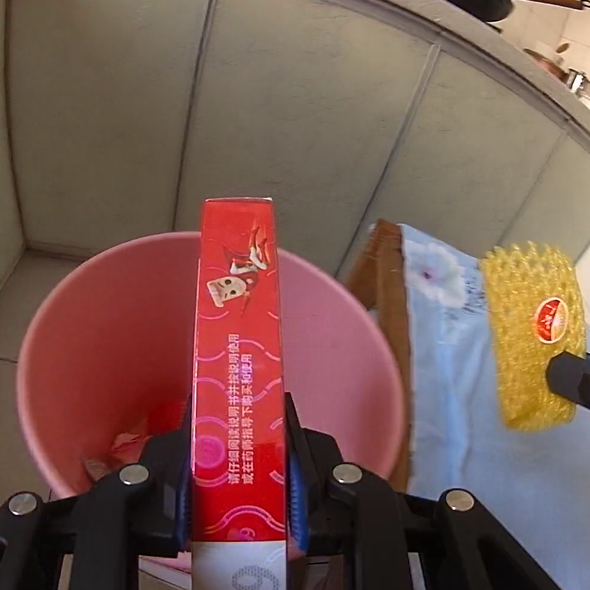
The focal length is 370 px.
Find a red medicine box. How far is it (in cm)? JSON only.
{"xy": [237, 360], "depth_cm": 9.7}
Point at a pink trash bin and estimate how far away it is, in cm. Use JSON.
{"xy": [100, 360], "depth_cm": 26.4}
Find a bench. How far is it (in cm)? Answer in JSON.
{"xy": [516, 446], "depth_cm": 21.6}
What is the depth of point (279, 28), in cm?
47.9
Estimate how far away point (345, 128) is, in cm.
61.3
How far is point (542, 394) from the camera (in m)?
0.113
